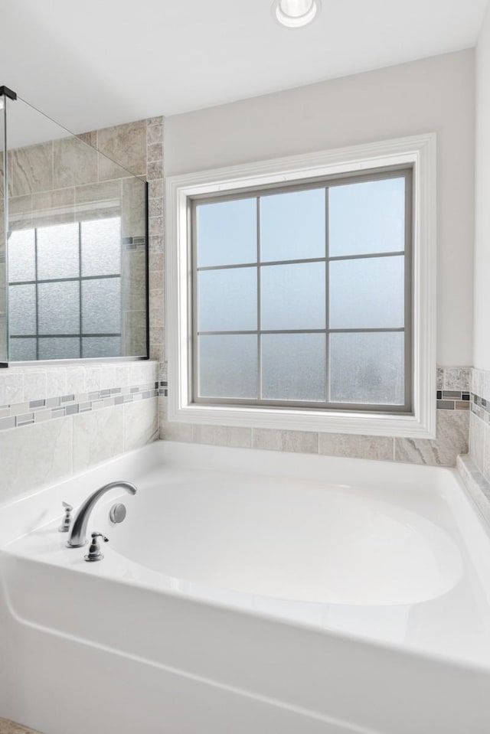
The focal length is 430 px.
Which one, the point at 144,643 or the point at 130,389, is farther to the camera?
the point at 130,389

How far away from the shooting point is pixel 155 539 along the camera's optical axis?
1.83 meters

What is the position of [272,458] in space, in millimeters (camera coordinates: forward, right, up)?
(2115, 139, -456)

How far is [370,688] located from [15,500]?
1.21 m

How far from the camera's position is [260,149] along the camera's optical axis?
212cm

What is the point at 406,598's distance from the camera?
1341 millimetres

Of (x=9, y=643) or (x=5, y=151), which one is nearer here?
(x=9, y=643)

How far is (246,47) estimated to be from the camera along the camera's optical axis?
69.1 inches

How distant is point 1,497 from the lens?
4.67ft

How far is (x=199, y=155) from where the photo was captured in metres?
2.24

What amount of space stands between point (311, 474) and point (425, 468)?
51cm

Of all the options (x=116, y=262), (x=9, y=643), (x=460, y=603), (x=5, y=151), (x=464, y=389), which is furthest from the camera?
(x=116, y=262)

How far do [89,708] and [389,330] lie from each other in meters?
1.80

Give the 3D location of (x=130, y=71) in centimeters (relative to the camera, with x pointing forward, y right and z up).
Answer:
(192, -52, 133)

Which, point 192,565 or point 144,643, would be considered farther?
point 192,565

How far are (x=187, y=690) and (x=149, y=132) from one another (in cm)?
246

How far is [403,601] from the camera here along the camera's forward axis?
1351 mm

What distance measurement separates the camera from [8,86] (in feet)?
6.68

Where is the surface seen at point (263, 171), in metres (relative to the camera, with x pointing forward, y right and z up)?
(2.09, 0.09, 0.96)

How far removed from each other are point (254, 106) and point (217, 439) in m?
1.69

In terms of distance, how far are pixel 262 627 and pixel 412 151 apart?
1.90 meters

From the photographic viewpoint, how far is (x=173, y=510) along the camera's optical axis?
195 cm

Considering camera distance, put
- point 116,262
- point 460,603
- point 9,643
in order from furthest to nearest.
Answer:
1. point 116,262
2. point 9,643
3. point 460,603
